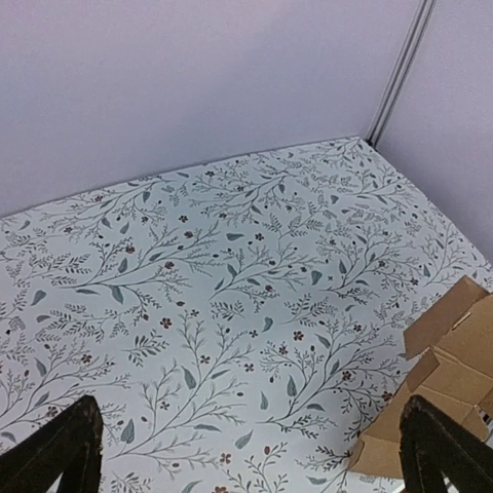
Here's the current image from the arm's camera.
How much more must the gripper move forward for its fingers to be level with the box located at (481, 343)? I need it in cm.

Around 17.8 cm forward.

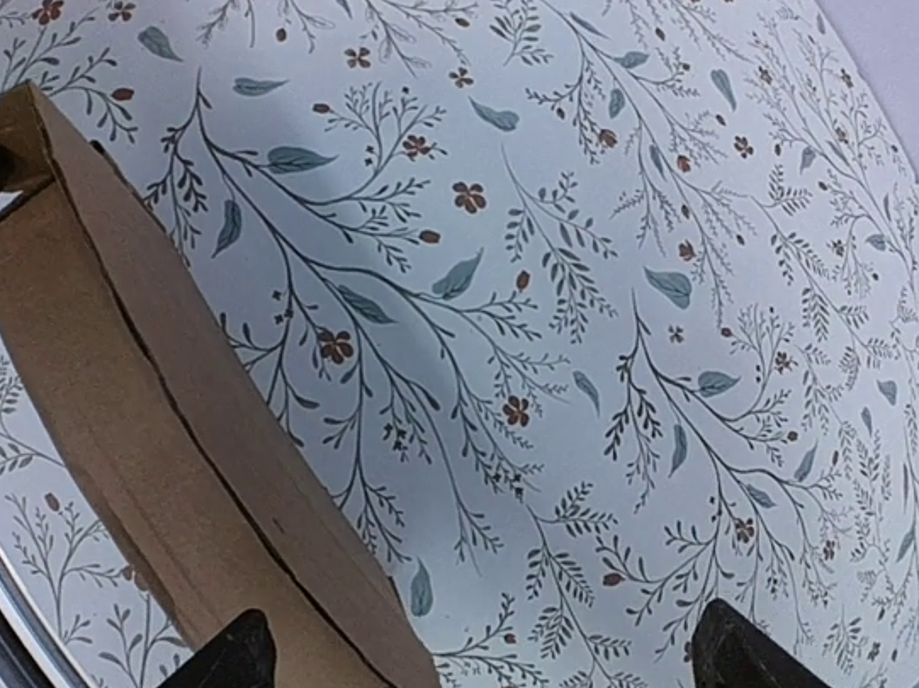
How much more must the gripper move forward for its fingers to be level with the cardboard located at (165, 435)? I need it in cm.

Around 5.1 cm forward.

